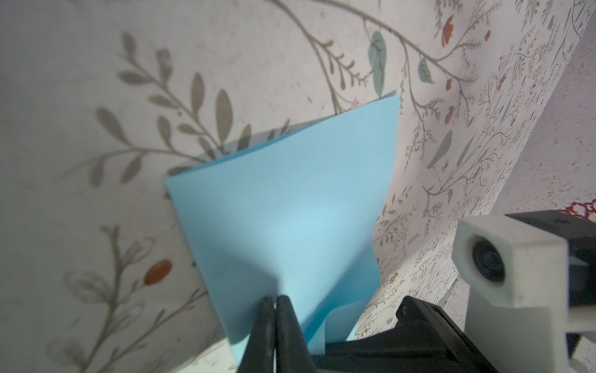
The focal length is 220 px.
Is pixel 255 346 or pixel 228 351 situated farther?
pixel 228 351

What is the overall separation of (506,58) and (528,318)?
0.587ft

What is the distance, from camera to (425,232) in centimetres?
22.7

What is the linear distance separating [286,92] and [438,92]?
108 mm

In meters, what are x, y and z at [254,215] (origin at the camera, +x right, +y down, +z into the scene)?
(-0.015, 0.009, 0.071)

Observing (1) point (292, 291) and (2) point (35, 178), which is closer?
(2) point (35, 178)

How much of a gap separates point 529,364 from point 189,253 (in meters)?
0.15

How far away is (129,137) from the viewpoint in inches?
1.66

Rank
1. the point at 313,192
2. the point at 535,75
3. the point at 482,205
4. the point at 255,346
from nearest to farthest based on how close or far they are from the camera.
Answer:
the point at 255,346 → the point at 313,192 → the point at 535,75 → the point at 482,205

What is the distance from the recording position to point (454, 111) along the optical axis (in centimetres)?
15.7

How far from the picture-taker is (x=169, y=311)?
2.52 inches

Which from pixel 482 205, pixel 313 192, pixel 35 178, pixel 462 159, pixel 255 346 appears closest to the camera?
pixel 35 178

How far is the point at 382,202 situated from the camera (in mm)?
134

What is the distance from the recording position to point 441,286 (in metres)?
0.48

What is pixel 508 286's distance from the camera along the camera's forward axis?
10.2cm

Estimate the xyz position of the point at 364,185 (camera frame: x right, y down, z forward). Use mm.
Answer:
(33, 0, 113)

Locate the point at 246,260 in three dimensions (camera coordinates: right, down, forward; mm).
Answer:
(-19, 24, 76)

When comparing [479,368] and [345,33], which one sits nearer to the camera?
[345,33]

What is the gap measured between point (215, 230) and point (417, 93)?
0.11 m

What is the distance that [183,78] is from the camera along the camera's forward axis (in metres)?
0.04

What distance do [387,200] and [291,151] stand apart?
0.296 feet

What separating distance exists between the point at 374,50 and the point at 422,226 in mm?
175

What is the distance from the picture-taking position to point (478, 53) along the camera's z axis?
0.15 m
